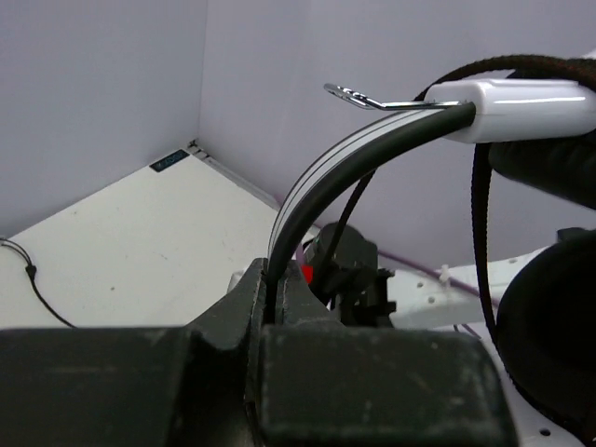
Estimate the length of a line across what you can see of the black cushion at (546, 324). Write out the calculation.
True size ≈ 7.1 cm
Opposite edges: (546, 250), (546, 408)
Size in the image = 408 - 250 = 158 px
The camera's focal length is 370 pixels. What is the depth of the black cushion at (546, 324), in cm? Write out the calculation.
Depth = focal length * true size / size in the image = 370 * 7.1 / 158 = 16.6 cm
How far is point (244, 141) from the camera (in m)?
0.91
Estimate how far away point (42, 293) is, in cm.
63.9
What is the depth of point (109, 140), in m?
0.75
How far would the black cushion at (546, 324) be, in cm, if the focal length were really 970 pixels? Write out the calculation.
Depth = focal length * true size / size in the image = 970 * 7.1 / 158 = 43.6 cm
